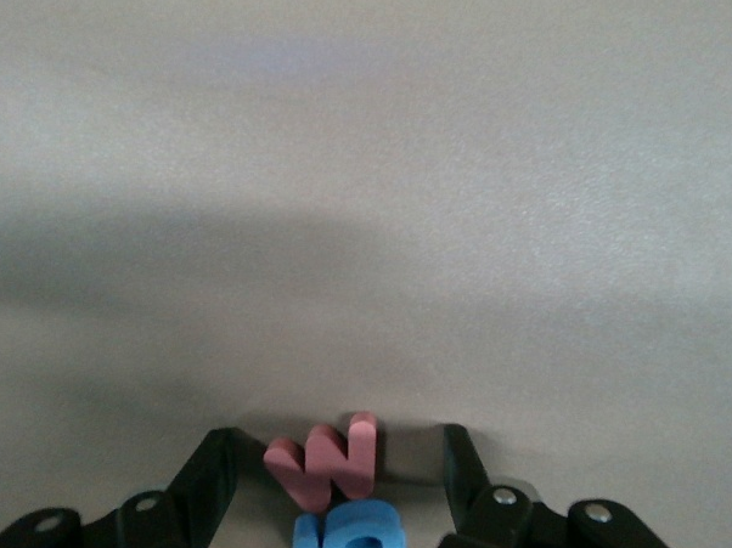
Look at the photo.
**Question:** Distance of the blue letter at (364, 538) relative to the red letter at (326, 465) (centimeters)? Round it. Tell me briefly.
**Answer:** Around 3 centimetres.

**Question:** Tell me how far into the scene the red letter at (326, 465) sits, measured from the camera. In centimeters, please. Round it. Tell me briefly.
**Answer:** 15 centimetres from the camera.

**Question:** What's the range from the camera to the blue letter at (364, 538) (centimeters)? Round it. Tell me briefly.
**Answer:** Around 15 centimetres.

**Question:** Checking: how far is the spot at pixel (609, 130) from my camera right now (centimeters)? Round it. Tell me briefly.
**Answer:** 14 centimetres from the camera.

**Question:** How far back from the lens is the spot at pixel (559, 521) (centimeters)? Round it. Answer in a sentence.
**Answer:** It's roughly 11 centimetres from the lens.

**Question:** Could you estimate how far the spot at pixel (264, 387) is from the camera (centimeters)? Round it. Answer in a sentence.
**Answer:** The depth is 15 centimetres.

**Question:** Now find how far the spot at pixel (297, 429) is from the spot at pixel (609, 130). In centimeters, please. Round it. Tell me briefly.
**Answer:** About 14 centimetres.

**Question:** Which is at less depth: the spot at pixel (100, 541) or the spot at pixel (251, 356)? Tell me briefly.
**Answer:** the spot at pixel (100, 541)

